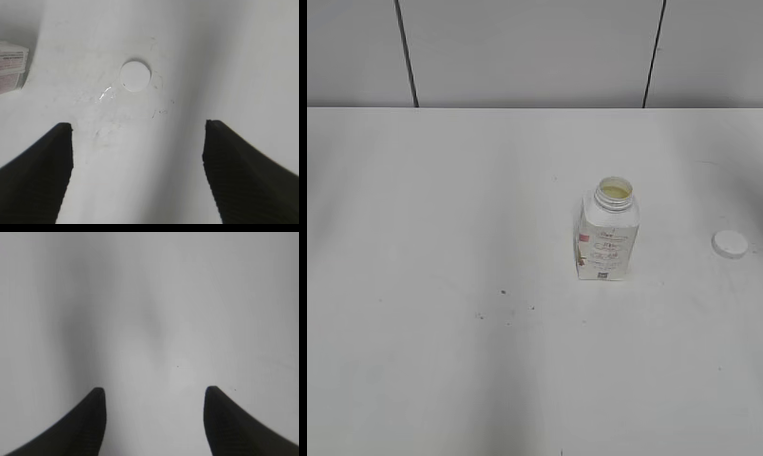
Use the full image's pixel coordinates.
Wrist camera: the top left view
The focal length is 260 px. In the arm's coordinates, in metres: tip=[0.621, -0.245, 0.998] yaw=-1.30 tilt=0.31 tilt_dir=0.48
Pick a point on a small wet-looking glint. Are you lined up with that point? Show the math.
Small wet-looking glint: pixel (102, 95)
Going straight down, the gripper lands at: (147, 85)
Error right in the picture ≈ -0.056 m
Error up in the picture ≈ -0.012 m
Picture right, in the arm's axes = (cos(yaw), sin(yaw)) = (cos(-1.30), sin(-1.30)) = (0.267, -0.964)
Picture up, in the arm's axes = (-sin(yaw), cos(yaw)) = (0.964, 0.267)
Move = error right × picture right + error up × picture up = -0.056 × (0.267, -0.964) + (-0.012) × (0.964, 0.267) = (-0.027, 0.051) m
Goal = tip + move = (0.621, -0.245) + (-0.027, 0.051) = (0.594, -0.194) m
Length of the move = √((-0.027)² + 0.051²) = 0.058 m
Lined up (within 0.02 m)? 0.058 ≥ 0.02, so no
